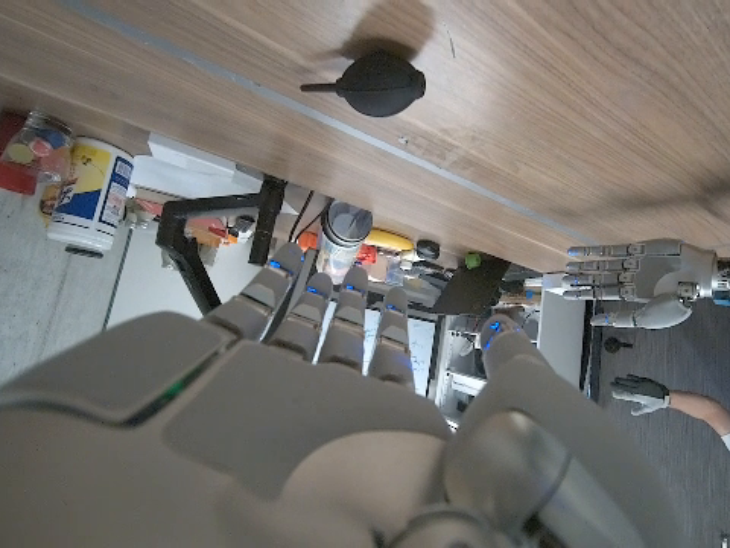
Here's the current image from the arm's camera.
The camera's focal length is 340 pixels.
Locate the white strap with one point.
No white strap in view.

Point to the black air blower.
(379, 81)

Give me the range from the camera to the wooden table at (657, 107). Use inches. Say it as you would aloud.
Twelve inches.

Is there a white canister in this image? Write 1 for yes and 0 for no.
1

